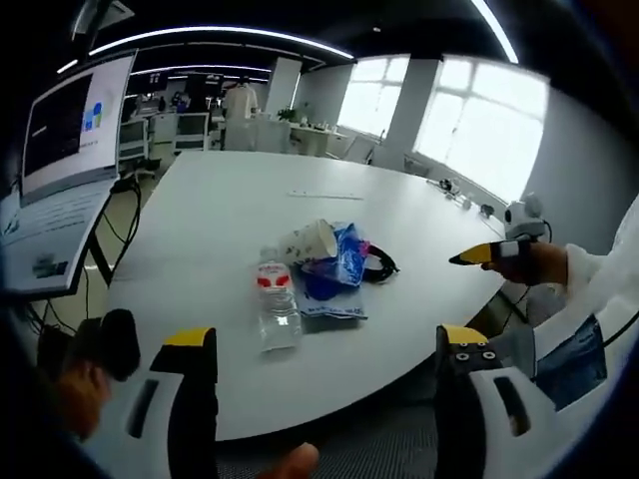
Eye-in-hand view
How much distance separates the camera from the point at (373, 62)?
[A] 3.2 m [B] 6.6 m

A

Looking at this photo, what's the depth of the point at (410, 68)?
[A] 2.4 m [B] 0.6 m [C] 1.2 m

A

Tell me how far it is between the point at (410, 68) and the point at (373, 62).
[A] 0.7 m [B] 2.1 m [C] 1.2 m

C

